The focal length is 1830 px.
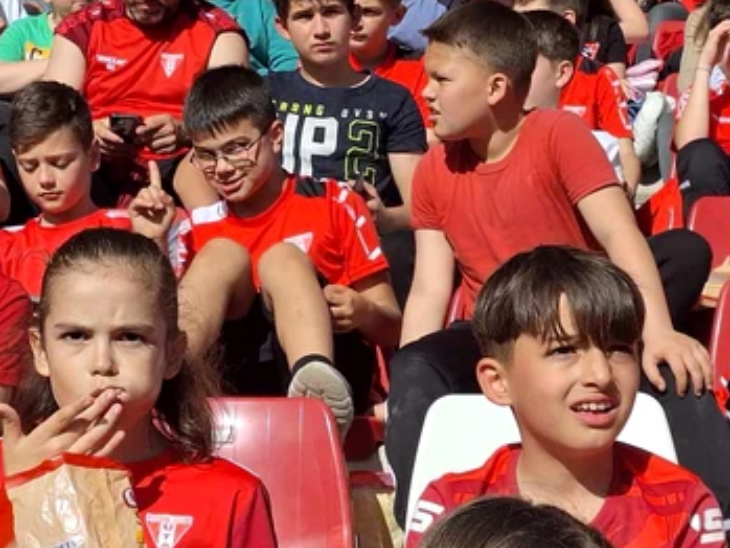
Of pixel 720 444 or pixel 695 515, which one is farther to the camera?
pixel 720 444

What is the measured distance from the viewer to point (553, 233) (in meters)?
4.41

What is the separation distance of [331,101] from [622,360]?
107 inches

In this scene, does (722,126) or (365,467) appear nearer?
(365,467)

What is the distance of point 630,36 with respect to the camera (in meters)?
8.32

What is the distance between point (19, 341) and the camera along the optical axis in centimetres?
381

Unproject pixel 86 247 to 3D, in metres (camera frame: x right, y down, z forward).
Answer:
(-0.47, -0.04, 3.09)

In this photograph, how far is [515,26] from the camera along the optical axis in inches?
179

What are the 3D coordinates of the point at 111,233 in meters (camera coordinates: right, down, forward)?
(-0.43, -0.07, 3.16)

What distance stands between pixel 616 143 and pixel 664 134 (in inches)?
36.6

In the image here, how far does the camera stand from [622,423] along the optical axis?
9.77 feet

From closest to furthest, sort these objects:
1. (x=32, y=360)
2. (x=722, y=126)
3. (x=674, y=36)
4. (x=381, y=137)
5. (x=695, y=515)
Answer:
(x=695, y=515)
(x=32, y=360)
(x=381, y=137)
(x=722, y=126)
(x=674, y=36)

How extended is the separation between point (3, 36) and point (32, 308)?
11.9ft

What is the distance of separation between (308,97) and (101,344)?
2719mm

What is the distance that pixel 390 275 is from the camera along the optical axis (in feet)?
16.5

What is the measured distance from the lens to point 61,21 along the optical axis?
684 cm

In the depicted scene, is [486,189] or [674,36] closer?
[486,189]

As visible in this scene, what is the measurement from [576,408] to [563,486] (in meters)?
0.14

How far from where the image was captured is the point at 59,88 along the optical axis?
4.84 metres

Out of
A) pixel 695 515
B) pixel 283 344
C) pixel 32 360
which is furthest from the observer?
pixel 283 344

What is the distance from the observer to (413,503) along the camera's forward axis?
11.2ft

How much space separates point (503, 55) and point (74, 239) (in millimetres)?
1651

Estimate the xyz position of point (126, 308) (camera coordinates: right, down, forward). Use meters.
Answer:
(-0.39, 0.06, 3.01)
